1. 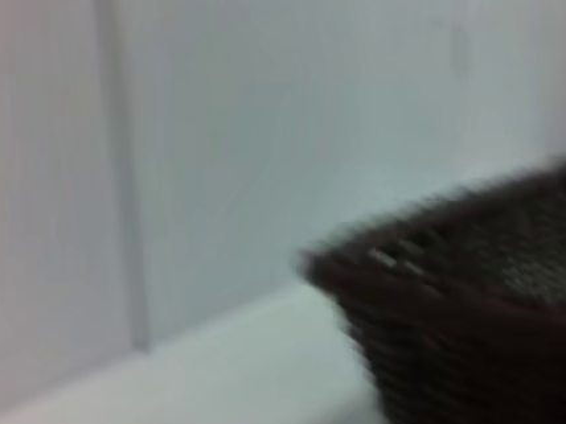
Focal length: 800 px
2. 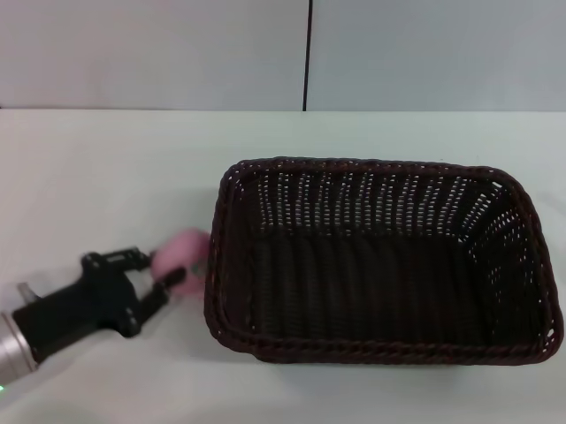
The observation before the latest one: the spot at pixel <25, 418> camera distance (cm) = 46.2
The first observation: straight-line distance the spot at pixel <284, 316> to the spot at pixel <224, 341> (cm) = 6.2
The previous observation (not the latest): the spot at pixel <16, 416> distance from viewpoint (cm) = 46.3
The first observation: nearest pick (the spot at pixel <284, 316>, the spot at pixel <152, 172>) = spot at pixel <152, 172>
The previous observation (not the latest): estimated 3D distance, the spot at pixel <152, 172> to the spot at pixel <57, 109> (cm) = 7.6
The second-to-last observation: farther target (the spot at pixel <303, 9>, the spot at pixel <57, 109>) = spot at pixel <303, 9>
